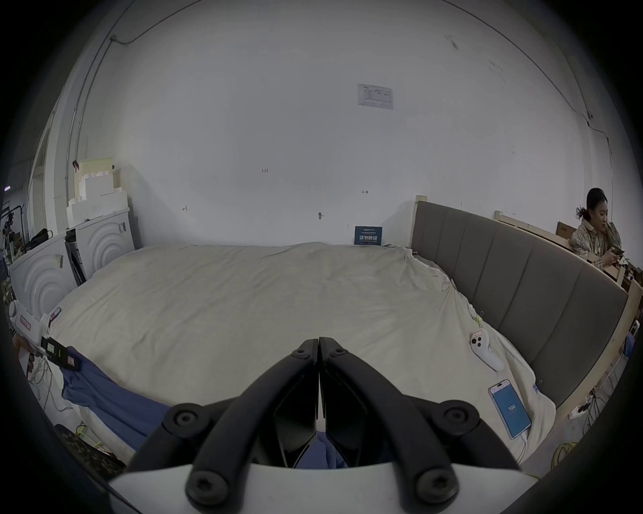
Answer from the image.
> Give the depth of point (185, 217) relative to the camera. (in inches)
44.9in or so.
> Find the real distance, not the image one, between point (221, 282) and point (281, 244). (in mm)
About 580mm.
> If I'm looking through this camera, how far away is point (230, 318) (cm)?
About 50.0cm from the camera.
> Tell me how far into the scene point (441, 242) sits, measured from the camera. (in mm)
747mm from the camera.
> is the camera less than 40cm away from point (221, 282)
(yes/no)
no
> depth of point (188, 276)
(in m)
I'd say 0.710m.
